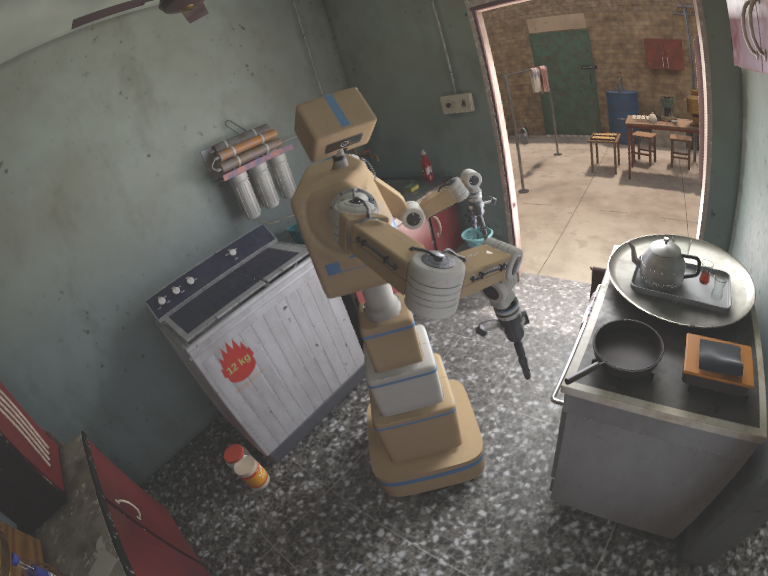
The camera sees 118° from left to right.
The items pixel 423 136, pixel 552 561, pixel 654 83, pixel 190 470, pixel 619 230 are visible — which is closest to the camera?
pixel 552 561

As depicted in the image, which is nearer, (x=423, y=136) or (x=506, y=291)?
(x=506, y=291)

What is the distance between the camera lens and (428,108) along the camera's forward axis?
7.639 ft

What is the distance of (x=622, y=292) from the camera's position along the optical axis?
1.036 m

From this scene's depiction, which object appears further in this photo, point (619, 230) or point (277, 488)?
point (619, 230)

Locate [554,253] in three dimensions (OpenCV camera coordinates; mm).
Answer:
(1428, -289, 2880)

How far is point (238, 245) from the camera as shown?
1.983 metres

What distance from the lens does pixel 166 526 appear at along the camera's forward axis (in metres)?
1.357

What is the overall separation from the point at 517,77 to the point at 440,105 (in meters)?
5.158

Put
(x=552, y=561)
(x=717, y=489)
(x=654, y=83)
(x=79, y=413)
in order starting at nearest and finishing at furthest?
(x=717, y=489), (x=552, y=561), (x=79, y=413), (x=654, y=83)

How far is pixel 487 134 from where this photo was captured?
2.178 m

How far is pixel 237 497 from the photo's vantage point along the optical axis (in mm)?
1692

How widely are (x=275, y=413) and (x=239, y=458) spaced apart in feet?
0.998

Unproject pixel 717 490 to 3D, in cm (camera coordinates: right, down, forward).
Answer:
(98.4, 59.7, 66.0)

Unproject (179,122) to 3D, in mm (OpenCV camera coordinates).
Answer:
(-1171, -947, 1758)

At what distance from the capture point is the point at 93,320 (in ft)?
5.187

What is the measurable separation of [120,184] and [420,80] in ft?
6.450

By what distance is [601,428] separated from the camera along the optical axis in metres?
0.868

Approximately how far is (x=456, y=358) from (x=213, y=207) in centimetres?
174.1

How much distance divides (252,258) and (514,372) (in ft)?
5.263

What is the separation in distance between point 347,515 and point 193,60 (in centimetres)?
259.6

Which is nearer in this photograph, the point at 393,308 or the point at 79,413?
the point at 393,308

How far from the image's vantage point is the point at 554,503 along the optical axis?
1285mm
